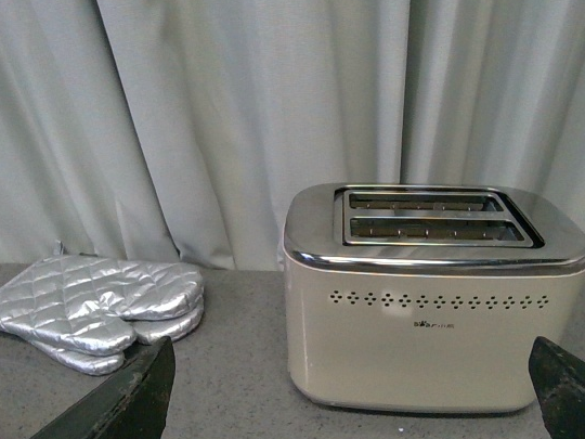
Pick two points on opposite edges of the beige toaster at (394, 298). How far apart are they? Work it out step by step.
Physical size ≈ 23.1 cm
Opposite edges: (286, 297), (575, 300)
Apparent size = √((575 − 286)² + (300 − 297)²) = 289 px
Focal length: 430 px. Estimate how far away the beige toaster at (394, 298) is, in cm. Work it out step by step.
Depth = focal length × physical size / apparent size = 430 × 23.1 / 289 = 34.4 cm
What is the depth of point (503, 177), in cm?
55.9
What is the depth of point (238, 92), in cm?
53.3
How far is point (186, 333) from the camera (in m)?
0.513
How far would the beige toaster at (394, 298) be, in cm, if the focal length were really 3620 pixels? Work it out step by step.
Depth = focal length × physical size / apparent size = 3620 × 23.1 / 289 = 289.3 cm
